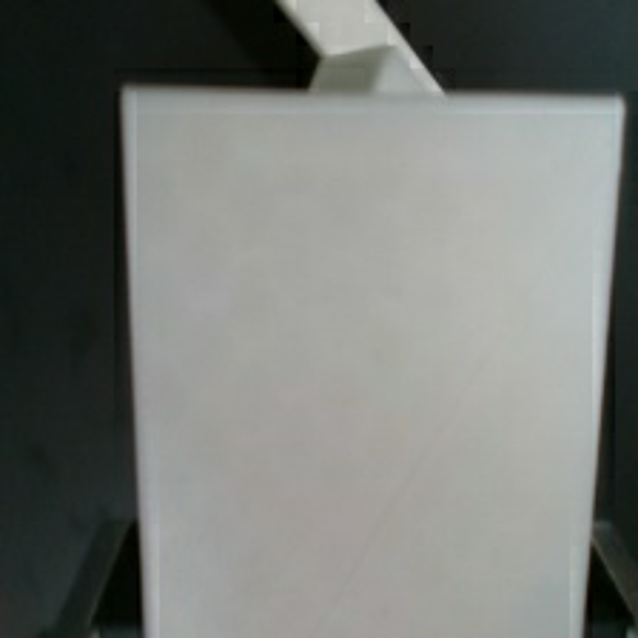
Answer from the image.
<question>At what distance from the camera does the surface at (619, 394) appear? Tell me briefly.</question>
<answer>The surface at (619, 394) sits 25.0 cm from the camera.</answer>
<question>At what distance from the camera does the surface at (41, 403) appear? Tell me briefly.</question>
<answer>The surface at (41, 403) sits 22.1 cm from the camera.</answer>
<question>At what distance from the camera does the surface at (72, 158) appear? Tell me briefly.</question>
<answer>The surface at (72, 158) sits 20.4 cm from the camera.</answer>
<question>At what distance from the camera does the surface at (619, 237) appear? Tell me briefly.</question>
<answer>The surface at (619, 237) sits 23.5 cm from the camera.</answer>
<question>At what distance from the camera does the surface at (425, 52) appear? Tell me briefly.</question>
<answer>The surface at (425, 52) sits 21.3 cm from the camera.</answer>
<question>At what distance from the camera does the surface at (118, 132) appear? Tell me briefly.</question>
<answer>The surface at (118, 132) sits 20.5 cm from the camera.</answer>
